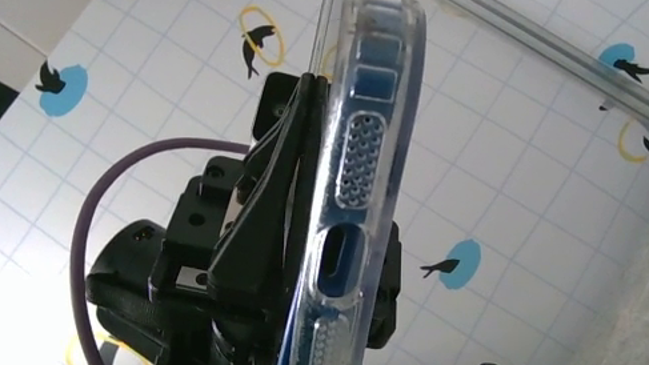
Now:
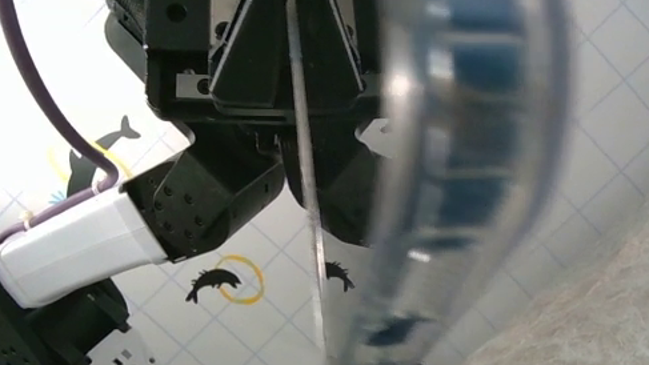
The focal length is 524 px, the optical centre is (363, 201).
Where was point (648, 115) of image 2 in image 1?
[603, 195]
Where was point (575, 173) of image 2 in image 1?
[555, 262]
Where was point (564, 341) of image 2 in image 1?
out of view
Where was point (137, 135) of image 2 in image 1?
hidden
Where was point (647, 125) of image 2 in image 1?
[605, 204]
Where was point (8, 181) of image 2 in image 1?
out of view
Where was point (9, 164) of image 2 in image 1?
out of view
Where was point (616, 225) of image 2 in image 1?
[606, 301]
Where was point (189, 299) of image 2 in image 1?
out of view
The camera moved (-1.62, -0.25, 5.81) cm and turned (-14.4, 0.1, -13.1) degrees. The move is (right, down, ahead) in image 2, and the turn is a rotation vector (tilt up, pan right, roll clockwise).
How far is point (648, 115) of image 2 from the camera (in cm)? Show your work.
Match in image 1: (603, 195)
Lens distortion: small
With the camera's turn undone = (603, 195) rotated by (14.4, -0.1, 13.1) degrees = (617, 118)
Shift in x = 617 - 648 = -31 px
Pixels from centre = 617 - 363 = 254 px
Depth = (focal length × move right - pixels from centre × move ahead) / shift = (524 × (-1.62) - 254 × 5.81) / (-31) = (-848.88 - 1475.74) / (-31) = -2324.62 / (-31) = 75.0 cm
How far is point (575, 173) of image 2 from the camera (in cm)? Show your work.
Match in image 1: (555, 262)
Lens distortion: small
With the camera's turn undone = (555, 262) rotated by (14.4, -0.1, 13.1) degrees = (549, 172)
Shift in x = 549 - 575 = -26 px
Pixels from centre = 549 - 363 = 186 px
Depth = (focal length × move right - pixels from centre × move ahead) / shift = (524 × (-1.62) - 186 × 5.81) / (-26) = (-848.88 - 1080.66) / (-26) = -1929.54 / (-26) = 74.2 cm
